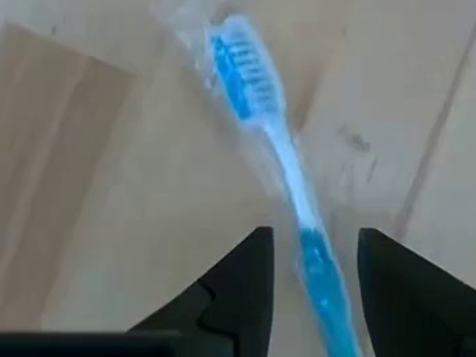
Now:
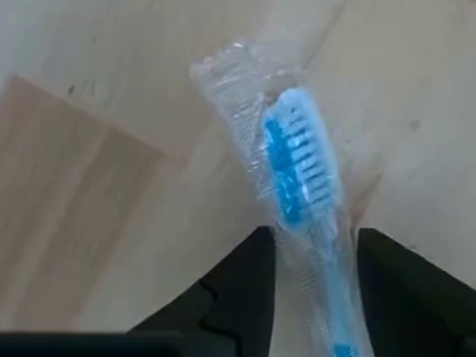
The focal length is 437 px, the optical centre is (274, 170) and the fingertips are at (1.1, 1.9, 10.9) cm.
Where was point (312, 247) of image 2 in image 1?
[266, 140]
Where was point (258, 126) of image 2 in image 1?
[208, 44]
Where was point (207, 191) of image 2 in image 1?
[172, 100]
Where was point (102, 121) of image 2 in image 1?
[82, 53]
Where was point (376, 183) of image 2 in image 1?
[315, 84]
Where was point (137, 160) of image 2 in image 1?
[114, 83]
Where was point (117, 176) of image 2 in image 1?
[98, 97]
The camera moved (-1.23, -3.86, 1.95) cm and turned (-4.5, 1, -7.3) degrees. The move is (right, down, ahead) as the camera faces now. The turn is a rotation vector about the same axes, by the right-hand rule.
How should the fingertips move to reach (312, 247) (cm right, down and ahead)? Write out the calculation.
Same point in image 1: (266, 140)
Lens distortion: small
Corrected for the turn = (266, 140) rotated by (4.5, -1, 7.3) degrees = (264, 104)
Parallax in y = 104 - 247 = -143 px
Pixels from centre = 104 - 170 = -66 px
Depth = (focal length · move down - pixels from centre · move ahead) / parallax = (437 · (-3.86) - (-66) · 1.95) / (-143) = (-1686.82 - (-128.7)) / (-143) = -1558.12 / (-143) = 10.9 cm
Right of the camera = (x - centre x) · depth / focal length = (312 - 274) · 10.9 / 437 = 0.9 cm
Down from the camera = (y - centre y) · depth / focal length = (247 - 170) · 10.9 / 437 = 1.9 cm
Offset = (right, down, depth) - fingertips = (0.9, 1.9, 10.9) - (1.1, 1.9, 10.9) = (-0.2, 0.0, 0.0) cm
Is that point where the fingertips would close? yes
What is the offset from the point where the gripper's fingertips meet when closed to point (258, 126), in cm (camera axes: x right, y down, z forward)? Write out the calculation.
Same point in image 1: (208, 44)
Lens distortion: small
Corrected for the turn = (208, 44) rotated by (4.5, -1, 7.3) degrees = (218, -3)
Parallax in y = -3 - 126 = -129 px
Pixels from centre = -3 - 170 = -173 px
Depth = (focal length · move down - pixels from centre · move ahead) / parallax = (437 · (-3.86) - (-173) · 1.95) / (-129) = (-1686.82 - (-337.35)) / (-129) = -1349.47 / (-129) = 10.5 cm
Right of the camera = (x - centre x) · depth / focal length = (258 - 274) · 10.5 / 437 = -0.4 cm
Down from the camera = (y - centre y) · depth / focal length = (126 - 170) · 10.5 / 437 = -1.1 cm
Offset = (right, down, depth) - fingertips = (-0.4, -1.1, 10.5) - (1.1, 1.9, 10.9) = (-1.5, -3.0, -0.4) cm
Is that point where the fingertips would close? no
